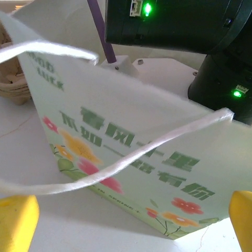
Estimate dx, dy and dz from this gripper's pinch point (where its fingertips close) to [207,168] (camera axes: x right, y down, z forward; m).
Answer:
(0.050, -0.007, 0.039)

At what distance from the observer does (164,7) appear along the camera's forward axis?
0.276 ft

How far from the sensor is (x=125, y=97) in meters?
0.12

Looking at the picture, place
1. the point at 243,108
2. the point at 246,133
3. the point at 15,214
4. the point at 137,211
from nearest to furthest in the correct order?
the point at 15,214, the point at 246,133, the point at 243,108, the point at 137,211

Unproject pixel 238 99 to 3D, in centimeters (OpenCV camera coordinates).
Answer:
(7.3, -1.8, 13.1)

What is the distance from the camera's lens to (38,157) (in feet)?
1.13

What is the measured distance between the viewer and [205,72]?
14.3 centimetres

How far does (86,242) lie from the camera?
0.929 ft

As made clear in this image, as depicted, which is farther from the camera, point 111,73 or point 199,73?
point 199,73

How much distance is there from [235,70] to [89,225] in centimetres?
27.5

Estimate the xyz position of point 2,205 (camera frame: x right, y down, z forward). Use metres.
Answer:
(-0.048, 0.030, 0.080)

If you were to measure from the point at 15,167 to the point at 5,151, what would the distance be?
36mm

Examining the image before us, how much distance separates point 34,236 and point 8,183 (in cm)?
8.7

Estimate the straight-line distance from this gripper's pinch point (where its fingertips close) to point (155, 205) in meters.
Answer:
0.14

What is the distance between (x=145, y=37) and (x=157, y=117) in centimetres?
4.5

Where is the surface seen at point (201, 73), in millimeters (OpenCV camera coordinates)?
(55, -38, 148)

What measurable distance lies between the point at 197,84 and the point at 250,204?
3.88 inches

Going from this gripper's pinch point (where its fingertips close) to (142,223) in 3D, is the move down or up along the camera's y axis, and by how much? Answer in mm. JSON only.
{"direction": "down", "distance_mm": 110}

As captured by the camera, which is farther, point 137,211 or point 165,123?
point 137,211

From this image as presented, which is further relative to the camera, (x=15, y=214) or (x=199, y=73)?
(x=199, y=73)

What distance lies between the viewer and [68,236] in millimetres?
284

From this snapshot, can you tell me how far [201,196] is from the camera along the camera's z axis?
0.16 meters

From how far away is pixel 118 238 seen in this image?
0.29m

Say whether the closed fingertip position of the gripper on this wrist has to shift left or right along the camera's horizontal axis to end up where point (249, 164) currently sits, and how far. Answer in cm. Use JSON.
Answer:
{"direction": "right", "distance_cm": 6.9}

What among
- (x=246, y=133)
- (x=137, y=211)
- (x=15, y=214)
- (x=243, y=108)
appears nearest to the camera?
(x=15, y=214)

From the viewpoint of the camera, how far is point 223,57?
0.12 m
